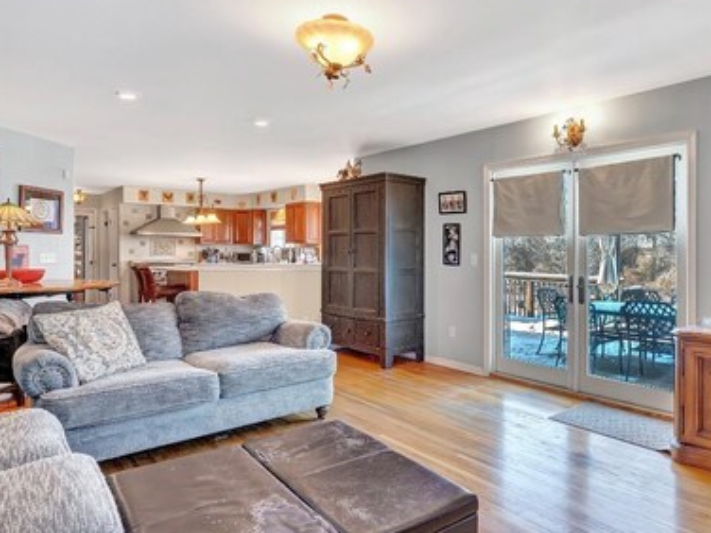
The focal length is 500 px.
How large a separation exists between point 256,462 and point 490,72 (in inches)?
110

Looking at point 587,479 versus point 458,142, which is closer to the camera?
point 587,479

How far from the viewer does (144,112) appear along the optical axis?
15.9 ft

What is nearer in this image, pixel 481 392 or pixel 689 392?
pixel 689 392

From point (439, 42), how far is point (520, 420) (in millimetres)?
2695

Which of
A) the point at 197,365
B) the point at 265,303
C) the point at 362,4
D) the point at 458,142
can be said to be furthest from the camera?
the point at 458,142

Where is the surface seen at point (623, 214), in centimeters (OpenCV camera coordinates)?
(214, -41, 374)

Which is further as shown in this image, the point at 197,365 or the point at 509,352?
the point at 509,352

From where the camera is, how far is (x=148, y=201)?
34.5ft

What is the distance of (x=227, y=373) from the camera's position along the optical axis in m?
3.53

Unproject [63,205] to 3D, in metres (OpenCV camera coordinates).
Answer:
(-3.29, -0.72, 6.38)

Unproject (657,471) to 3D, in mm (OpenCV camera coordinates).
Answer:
(1739, 1181, 2695)

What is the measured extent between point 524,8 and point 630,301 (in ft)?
8.35

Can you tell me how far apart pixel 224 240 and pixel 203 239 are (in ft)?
1.39

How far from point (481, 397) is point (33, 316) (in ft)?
10.9

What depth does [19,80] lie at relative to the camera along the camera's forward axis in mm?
4012

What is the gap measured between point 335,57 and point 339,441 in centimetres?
184

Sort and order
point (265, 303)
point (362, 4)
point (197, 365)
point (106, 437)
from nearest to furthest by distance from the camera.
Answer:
point (362, 4)
point (106, 437)
point (197, 365)
point (265, 303)

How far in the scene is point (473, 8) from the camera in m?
2.46

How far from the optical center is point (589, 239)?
13.4 feet

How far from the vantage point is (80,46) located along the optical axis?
3.27 meters

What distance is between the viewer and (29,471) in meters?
1.73

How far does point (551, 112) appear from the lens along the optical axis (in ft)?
14.0
